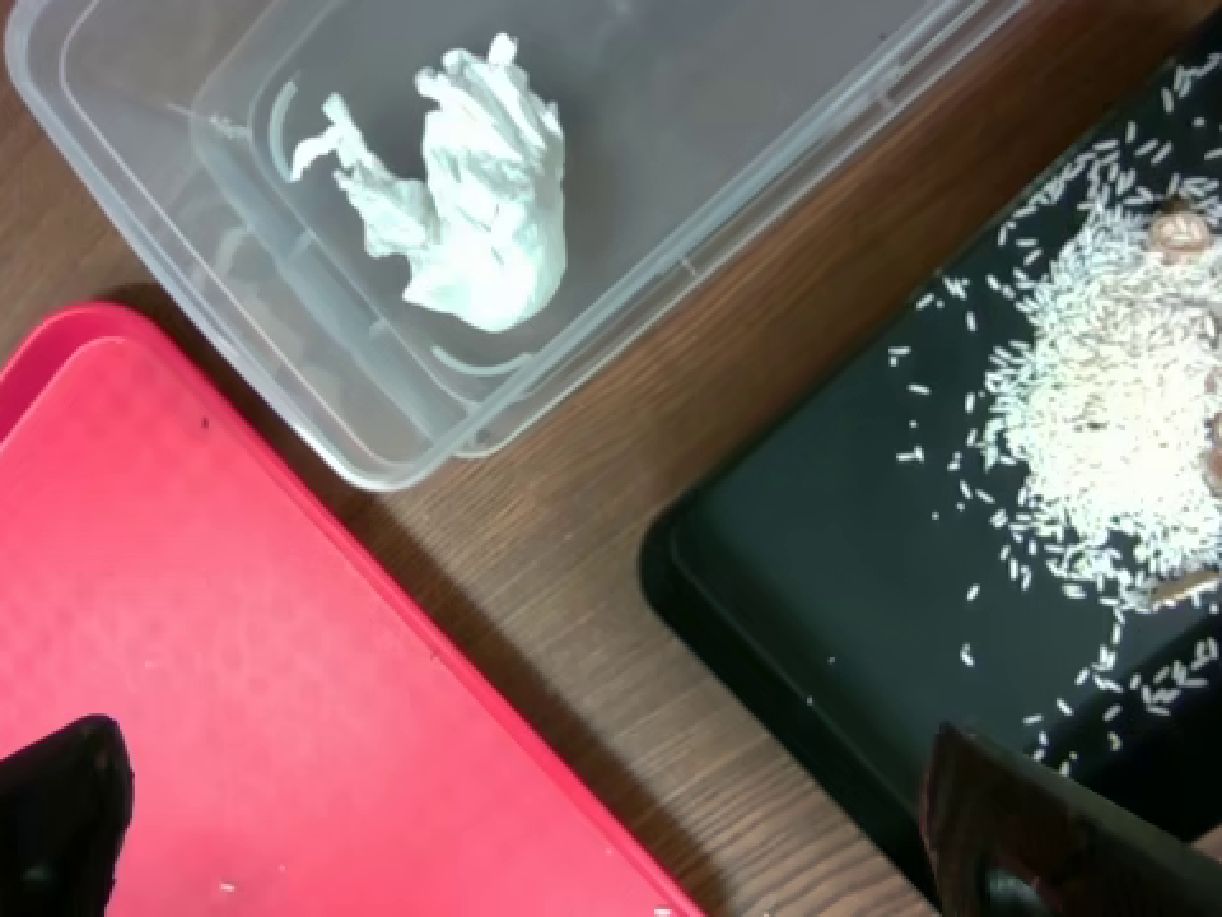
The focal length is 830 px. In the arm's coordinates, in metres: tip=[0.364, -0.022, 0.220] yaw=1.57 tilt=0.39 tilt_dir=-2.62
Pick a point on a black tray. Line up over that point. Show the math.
Black tray: pixel (866, 587)
Going straight down, the gripper lands at: (647, 491)
Gap right in the image ≈ 0.082 m
Gap up in the image ≈ -0.033 m
Image right, in the arm's axes = (cos(yaw), sin(yaw)) = (cos(1.57), sin(1.57)) = (0.001, 1.000)
Image up, in the arm's axes = (-sin(yaw), cos(yaw)) = (-1.000, 0.001)
Move = gap right × image right + gap up × image up = 0.082 × (0.001, 1.000) + (-0.033) × (-1.000, 0.001) = (0.033, 0.082) m
New position = tip + move = (0.364, -0.022) + (0.033, 0.082) = (0.397, 0.060) m
Length of the move = √(0.033² + 0.082²) = 0.088 m
Lined up already (within 0.02 m)? 0.088 ≥ 0.02, so no
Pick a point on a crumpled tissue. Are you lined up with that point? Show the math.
Crumpled tissue: pixel (456, 177)
Going straight down, the gripper lands at: (647, 491)
Gap right in the image ≈ -0.065 m
Gap up in the image ≈ 0.113 m
Image right, in the arm's axes = (cos(yaw), sin(yaw)) = (cos(1.57), sin(1.57)) = (0.001, 1.000)
Image up, in the arm's axes = (-sin(yaw), cos(yaw)) = (-1.000, 0.001)
Move = gap right × image right + gap up × image up = -0.065 × (0.001, 1.000) + 0.113 × (-1.000, 0.001) = (-0.113, -0.065) m
New position = tip + move = (0.364, -0.022) + (-0.113, -0.065) = (0.251, -0.087) m
Length of the move = √((-0.113)² + (-0.065)²) = 0.130 m
Lined up (within 0.02 m)? 0.130 ≥ 0.02, so no
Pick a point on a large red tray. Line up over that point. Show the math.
Large red tray: pixel (176, 635)
Going straight down, the gripper lands at: (647, 491)
Gap right in the image ≈ -0.209 m
Gap up in the image ≈ -0.072 m
Image right, in the arm's axes = (cos(yaw), sin(yaw)) = (cos(1.57), sin(1.57)) = (0.001, 1.000)
Image up, in the arm's axes = (-sin(yaw), cos(yaw)) = (-1.000, 0.001)
Move = gap right × image right + gap up × image up = -0.209 × (0.001, 1.000) + (-0.072) × (-1.000, 0.001) = (0.072, -0.209) m
New position = tip + move = (0.364, -0.022) + (0.072, -0.209) = (0.436, -0.231) m
Length of the move = √(0.072² + (-0.209)²) = 0.221 m
Lined up already (within 0.02 m)? 0.221 ≥ 0.02, so no
